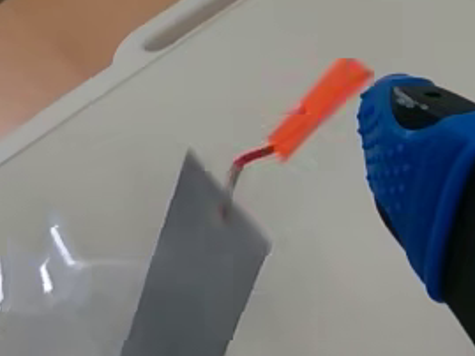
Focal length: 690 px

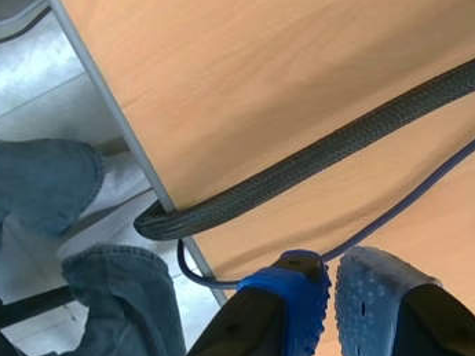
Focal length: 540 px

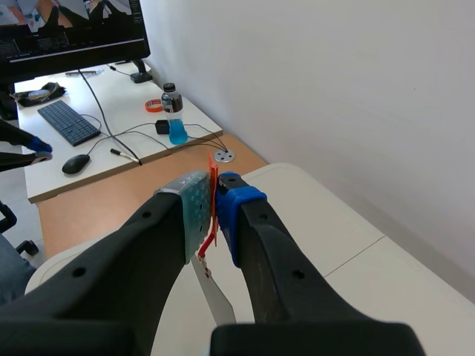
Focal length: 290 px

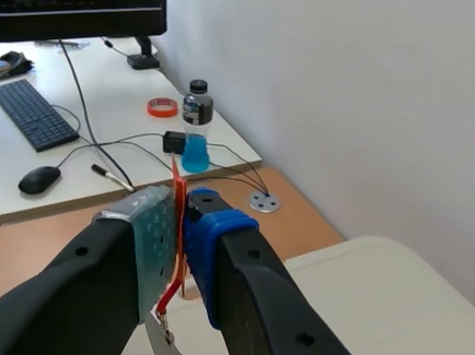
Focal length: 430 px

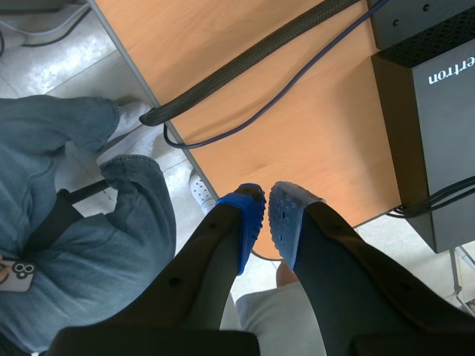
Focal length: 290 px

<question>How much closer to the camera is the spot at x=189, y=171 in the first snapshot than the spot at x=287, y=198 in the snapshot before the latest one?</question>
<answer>80.3 centimetres.</answer>
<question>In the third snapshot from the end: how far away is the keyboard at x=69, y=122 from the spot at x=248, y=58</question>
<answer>80.8 centimetres.</answer>
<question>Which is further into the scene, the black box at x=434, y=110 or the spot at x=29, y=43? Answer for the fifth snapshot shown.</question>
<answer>The spot at x=29, y=43.</answer>
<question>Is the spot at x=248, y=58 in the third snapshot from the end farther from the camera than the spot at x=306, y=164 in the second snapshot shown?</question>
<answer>Yes.</answer>
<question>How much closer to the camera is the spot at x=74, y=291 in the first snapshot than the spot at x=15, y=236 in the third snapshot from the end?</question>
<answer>128.8 centimetres.</answer>
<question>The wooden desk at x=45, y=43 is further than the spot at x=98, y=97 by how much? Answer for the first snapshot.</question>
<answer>37.4 centimetres.</answer>
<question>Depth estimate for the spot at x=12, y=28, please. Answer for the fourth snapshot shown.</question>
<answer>115.2 centimetres.</answer>
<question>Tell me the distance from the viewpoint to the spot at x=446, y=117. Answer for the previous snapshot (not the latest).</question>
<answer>65.9 centimetres.</answer>
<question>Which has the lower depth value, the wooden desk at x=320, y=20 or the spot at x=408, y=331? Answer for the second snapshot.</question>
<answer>The spot at x=408, y=331.</answer>
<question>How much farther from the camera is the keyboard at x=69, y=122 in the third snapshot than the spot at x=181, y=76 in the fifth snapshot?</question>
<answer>87.4 centimetres.</answer>
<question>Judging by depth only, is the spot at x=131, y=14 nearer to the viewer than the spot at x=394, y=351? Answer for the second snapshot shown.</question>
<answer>No.</answer>
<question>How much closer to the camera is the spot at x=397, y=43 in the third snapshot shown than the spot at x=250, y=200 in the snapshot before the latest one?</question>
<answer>48.3 centimetres.</answer>
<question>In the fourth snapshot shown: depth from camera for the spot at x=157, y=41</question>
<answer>169.8 centimetres.</answer>
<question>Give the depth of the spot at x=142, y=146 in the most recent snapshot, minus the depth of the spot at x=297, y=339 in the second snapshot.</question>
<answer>92.9 centimetres.</answer>
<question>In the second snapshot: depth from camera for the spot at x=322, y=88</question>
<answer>29.7 centimetres.</answer>
